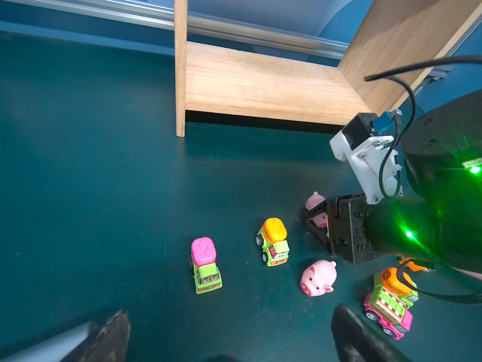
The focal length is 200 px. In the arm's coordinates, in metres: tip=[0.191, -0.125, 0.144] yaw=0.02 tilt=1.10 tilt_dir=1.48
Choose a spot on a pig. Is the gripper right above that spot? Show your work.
Pig: pixel (318, 278)
Spot straight below the gripper: (198, 339)
Offset right in the image ~ 0.135 m
Offset up in the image ~ 0.055 m
Image right, in the arm's axes = (cos(yaw), sin(yaw)) = (cos(0.02), sin(0.02)) = (1.000, 0.020)
Image up, in the arm's axes = (-sin(yaw), cos(yaw)) = (-0.020, 1.000)
Move = offset right * image right + offset up * image up = 0.135 * (1.000, 0.020) + 0.055 * (-0.020, 1.000) = (0.134, 0.058) m
Target = tip + move = (0.191, -0.125) + (0.134, 0.058) = (0.325, -0.067) m
Distance to move = sqrt(0.134**2 + 0.058**2) = 0.146 m
Lined up (within 0.02 m)? 0.146 >= 0.02, so no
